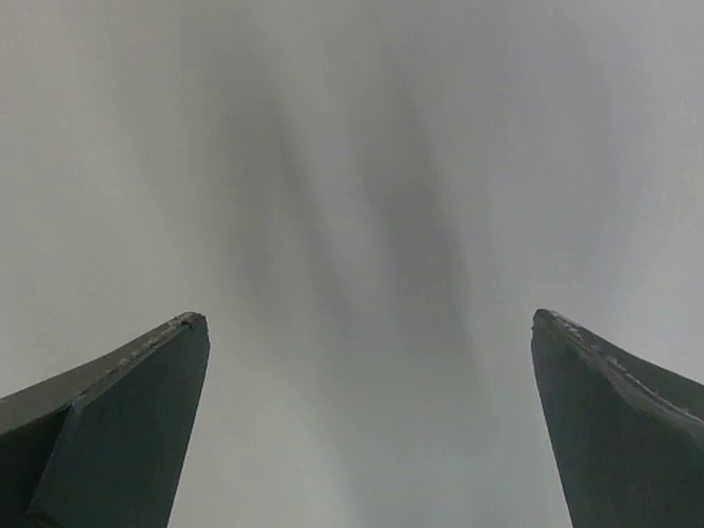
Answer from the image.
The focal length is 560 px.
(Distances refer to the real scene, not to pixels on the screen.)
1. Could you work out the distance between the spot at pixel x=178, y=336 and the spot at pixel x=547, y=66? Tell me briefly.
roughly 5.5 in
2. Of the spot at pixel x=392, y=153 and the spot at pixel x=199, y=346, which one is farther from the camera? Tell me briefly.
Probably the spot at pixel x=392, y=153.
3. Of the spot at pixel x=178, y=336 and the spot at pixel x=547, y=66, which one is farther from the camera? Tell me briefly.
The spot at pixel x=547, y=66 is more distant.
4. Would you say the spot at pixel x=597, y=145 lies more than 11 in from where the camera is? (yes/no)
No.
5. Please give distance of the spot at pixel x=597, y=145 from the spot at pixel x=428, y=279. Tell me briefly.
Best guess: 2.9 in.
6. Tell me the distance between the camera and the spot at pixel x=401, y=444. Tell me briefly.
The spot at pixel x=401, y=444 sits about 8.9 in away.
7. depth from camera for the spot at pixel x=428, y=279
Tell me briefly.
Its depth is about 8.1 in.
